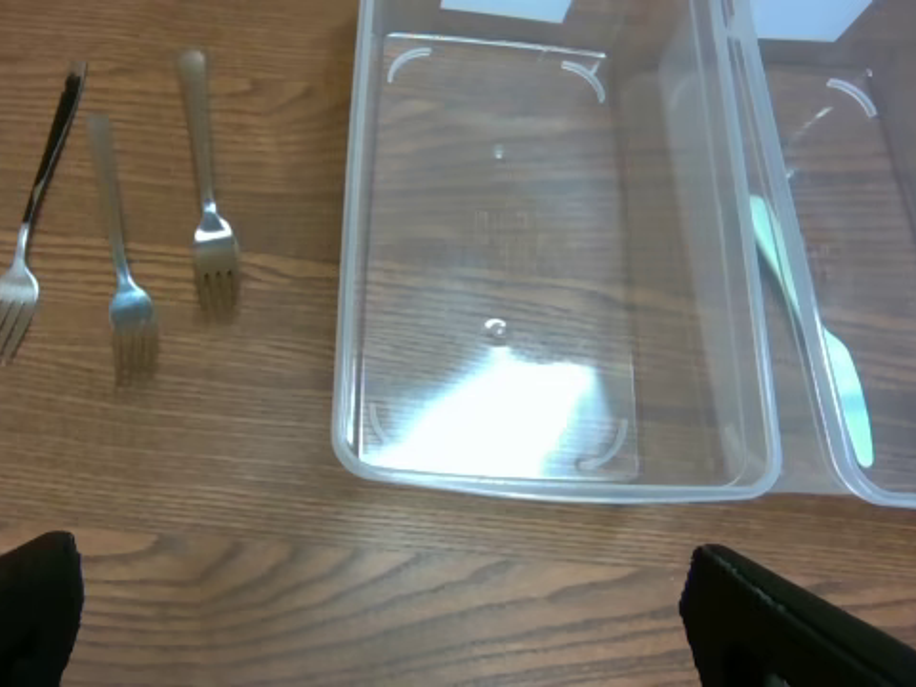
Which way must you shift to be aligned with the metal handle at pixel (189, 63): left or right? Left.
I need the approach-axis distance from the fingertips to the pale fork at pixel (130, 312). About 0.25 m.
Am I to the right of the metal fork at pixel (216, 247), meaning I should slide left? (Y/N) Y.
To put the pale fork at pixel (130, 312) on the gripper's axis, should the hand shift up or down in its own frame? Down.
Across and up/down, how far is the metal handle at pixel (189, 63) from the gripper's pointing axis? 0.13 m to the left, then 0.06 m up.
